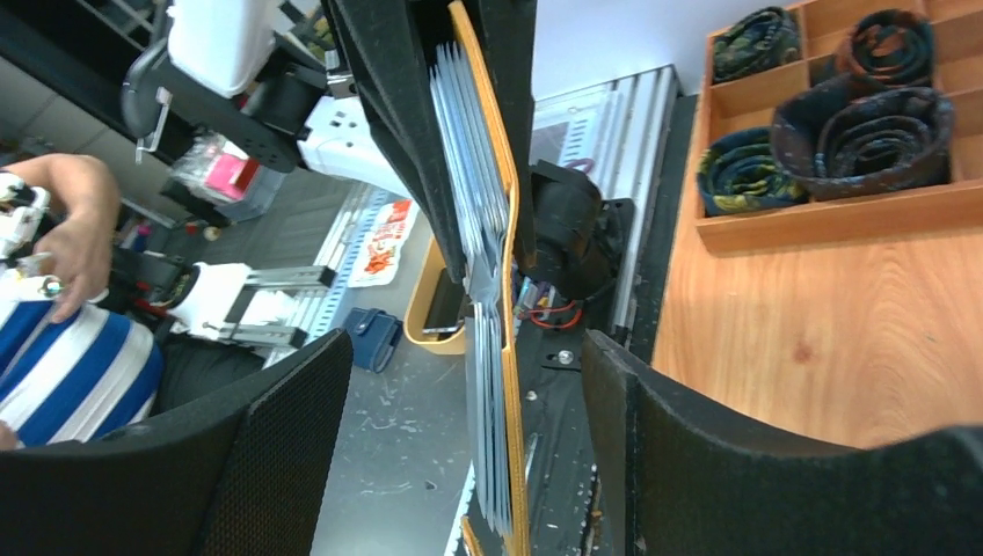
**Question:** What's the horizontal offset of the tray at x=940, y=207 from the tool tip in this view? (Unit: centimeters) Just the number. Positive means left.
**Answer:** -32.4

